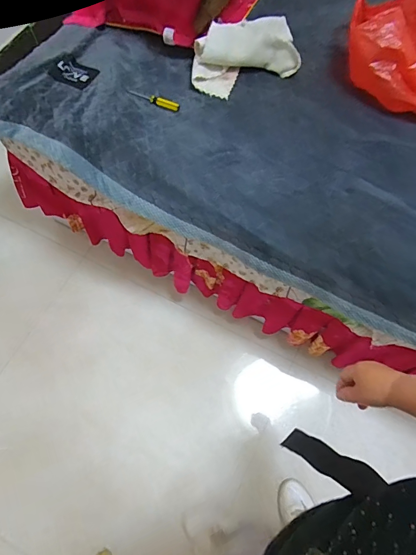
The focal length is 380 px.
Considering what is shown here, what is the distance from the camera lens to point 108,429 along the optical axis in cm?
112.0

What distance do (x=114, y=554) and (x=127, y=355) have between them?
516mm

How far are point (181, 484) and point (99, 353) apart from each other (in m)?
0.450

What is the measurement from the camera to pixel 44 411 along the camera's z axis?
1.122 m

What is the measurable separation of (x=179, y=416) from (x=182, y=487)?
18.5cm

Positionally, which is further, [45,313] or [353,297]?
[45,313]

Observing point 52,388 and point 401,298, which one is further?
point 52,388

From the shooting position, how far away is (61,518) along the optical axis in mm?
1026

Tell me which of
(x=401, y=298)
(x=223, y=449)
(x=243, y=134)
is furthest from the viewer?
(x=223, y=449)

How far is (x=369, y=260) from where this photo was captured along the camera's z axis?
0.789 m

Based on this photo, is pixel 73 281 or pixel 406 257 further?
pixel 73 281

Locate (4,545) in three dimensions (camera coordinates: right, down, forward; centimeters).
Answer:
(-53.1, 69.7, 98.6)

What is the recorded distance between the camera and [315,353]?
1.099 metres

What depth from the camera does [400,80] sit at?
87.3 cm

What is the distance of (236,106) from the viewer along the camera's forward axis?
92.9 centimetres

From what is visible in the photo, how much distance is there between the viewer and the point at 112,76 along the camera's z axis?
0.942 meters

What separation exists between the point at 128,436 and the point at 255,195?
0.783 metres

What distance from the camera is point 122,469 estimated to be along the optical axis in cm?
107.9

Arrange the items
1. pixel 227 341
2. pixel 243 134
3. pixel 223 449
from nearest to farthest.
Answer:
pixel 243 134 → pixel 223 449 → pixel 227 341

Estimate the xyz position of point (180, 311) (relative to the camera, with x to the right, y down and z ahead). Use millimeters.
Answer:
(-90, 108, 1221)

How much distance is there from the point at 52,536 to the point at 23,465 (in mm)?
200

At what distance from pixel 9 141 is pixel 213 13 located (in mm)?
594

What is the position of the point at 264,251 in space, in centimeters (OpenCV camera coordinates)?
(12.5, -5.6, 83.3)
